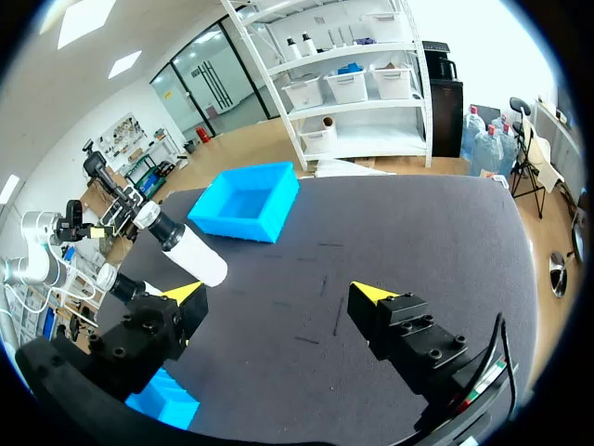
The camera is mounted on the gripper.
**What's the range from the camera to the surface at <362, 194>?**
Roughly 0.369 m.

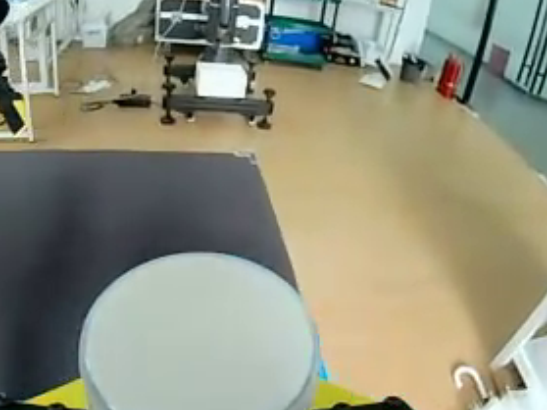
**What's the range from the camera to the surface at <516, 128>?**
Roughly 3.267 m.

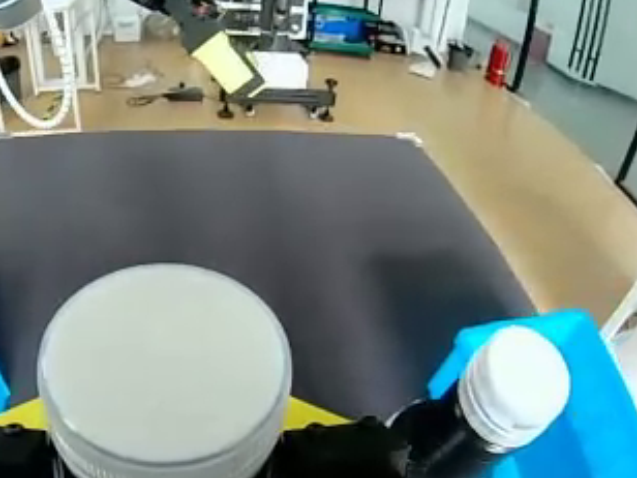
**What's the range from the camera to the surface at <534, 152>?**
Roughly 2.843 m.

